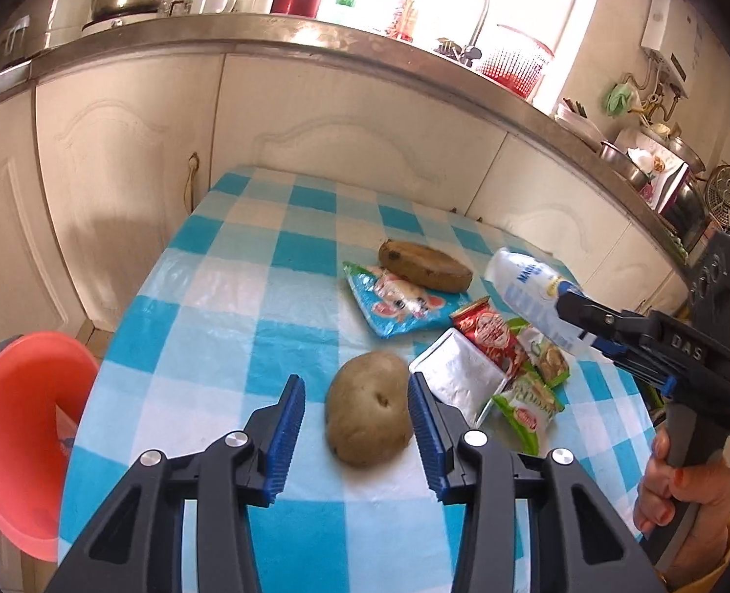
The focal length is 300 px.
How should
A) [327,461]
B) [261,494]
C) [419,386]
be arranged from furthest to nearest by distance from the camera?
1. [327,461]
2. [419,386]
3. [261,494]

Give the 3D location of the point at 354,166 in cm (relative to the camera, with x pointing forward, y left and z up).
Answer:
(39.5, 1.4, 18.2)

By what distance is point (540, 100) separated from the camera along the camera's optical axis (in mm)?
778

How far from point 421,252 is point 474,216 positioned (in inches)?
9.87

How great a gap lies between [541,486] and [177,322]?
8.05 inches

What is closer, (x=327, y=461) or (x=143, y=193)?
(x=327, y=461)

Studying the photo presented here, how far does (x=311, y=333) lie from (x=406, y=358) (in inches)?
2.70

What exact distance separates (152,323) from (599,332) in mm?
277

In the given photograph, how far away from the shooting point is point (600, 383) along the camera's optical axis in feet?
0.88

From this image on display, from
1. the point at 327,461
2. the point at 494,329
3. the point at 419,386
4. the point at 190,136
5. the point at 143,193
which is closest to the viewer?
the point at 419,386

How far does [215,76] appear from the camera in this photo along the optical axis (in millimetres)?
275

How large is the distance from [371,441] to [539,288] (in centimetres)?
14.3

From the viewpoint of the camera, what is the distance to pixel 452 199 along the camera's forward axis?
44.0 cm

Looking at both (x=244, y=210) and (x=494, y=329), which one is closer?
(x=494, y=329)

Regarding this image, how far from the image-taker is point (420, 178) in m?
0.41

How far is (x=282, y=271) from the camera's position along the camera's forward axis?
234 mm

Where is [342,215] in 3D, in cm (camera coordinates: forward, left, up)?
(33.1, 2.5, 9.1)

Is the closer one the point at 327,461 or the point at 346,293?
the point at 327,461

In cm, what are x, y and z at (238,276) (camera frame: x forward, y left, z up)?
(21.4, 9.6, 1.6)

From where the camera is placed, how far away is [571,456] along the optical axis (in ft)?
0.20

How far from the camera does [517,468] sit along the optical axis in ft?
0.21

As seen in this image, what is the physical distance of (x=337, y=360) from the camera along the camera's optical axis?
0.19 metres

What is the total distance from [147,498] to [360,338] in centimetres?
17.2
